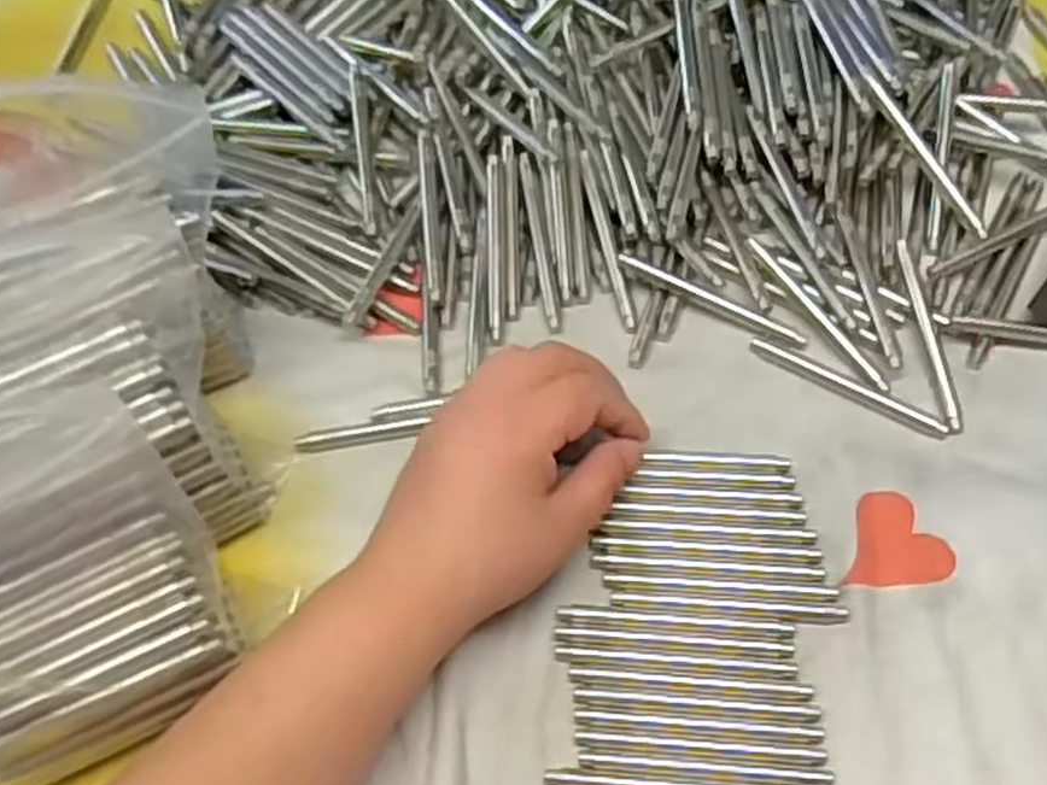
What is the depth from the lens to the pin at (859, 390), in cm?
42.0
